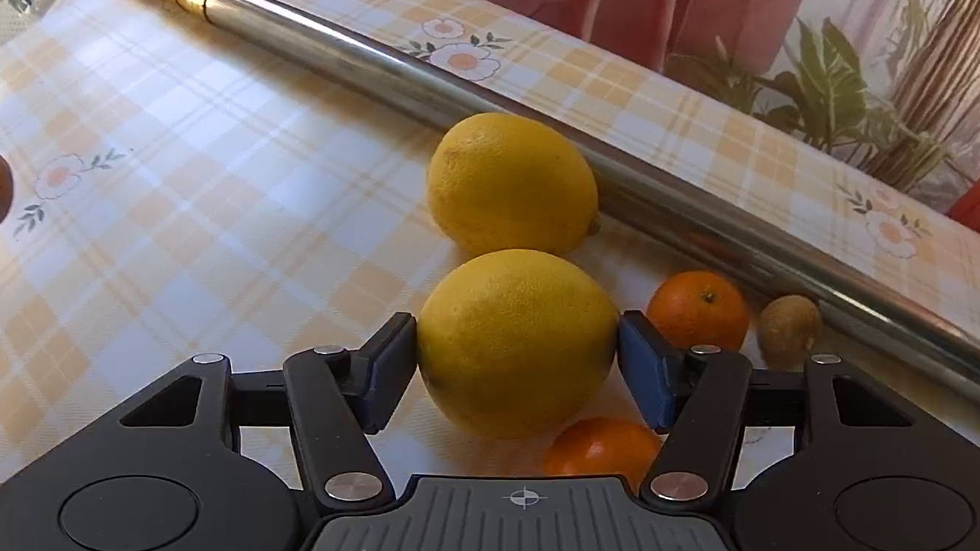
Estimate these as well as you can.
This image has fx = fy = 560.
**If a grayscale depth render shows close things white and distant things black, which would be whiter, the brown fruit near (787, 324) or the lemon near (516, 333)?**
the lemon

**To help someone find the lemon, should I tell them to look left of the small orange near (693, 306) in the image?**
yes

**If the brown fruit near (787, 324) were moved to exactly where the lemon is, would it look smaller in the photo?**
no

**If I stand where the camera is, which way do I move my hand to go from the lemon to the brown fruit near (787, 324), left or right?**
right

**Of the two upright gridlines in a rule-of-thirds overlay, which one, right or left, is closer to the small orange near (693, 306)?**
right

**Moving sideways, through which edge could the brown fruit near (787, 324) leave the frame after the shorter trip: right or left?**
right

